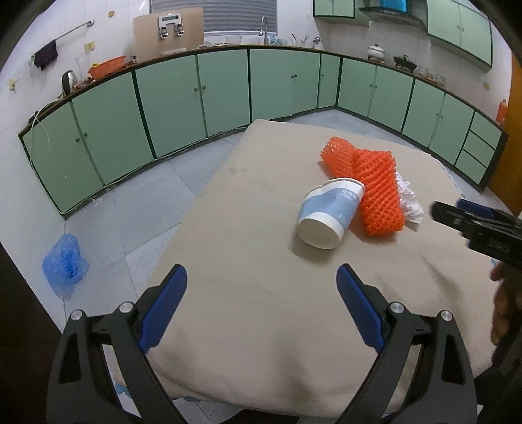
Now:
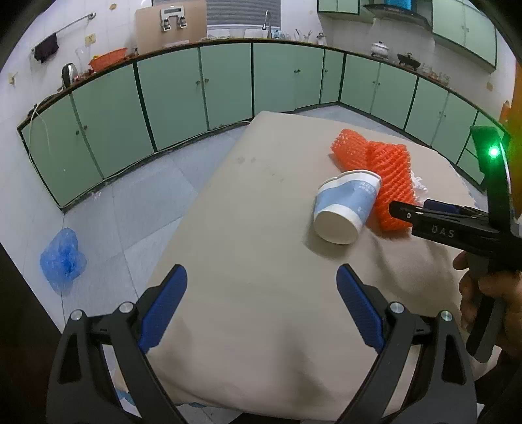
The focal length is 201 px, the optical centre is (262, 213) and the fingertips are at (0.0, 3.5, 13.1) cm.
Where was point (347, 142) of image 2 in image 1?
[335, 150]
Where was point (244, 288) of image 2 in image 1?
[236, 290]
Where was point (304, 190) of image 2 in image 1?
[292, 198]
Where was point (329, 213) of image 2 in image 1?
[310, 220]
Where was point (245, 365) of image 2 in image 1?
[241, 363]
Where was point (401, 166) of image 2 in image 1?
[385, 172]
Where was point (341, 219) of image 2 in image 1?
[321, 225]
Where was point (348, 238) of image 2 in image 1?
[330, 243]
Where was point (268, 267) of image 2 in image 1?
[256, 271]
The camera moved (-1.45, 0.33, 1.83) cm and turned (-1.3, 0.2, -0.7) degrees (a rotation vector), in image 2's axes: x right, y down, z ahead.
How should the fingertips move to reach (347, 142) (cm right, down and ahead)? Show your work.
Match in image 1: (335, 150)
Lens distortion: too large to triangulate
Estimated depth ≈ 28.1 cm
Right of the camera ≈ 13.5 cm
Down from the camera ≈ -11.2 cm
Offset = (right, down, depth) - fingertips = (13.5, -11.2, 28.1) - (0.0, 3.5, 13.1) = (13.5, -14.7, 15.0) cm
Between the fingers? no
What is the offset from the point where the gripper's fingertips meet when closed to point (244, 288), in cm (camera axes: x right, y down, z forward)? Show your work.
Match in image 1: (236, 290)
Lens distortion: too large to triangulate
Estimated depth ≈ 17.9 cm
Right of the camera ≈ -1.7 cm
Down from the camera ≈ 7.0 cm
Offset = (right, down, depth) - fingertips = (-1.7, 7.0, 17.9) - (0.0, 3.5, 13.1) = (-1.7, 3.5, 4.8) cm
Between the fingers? no
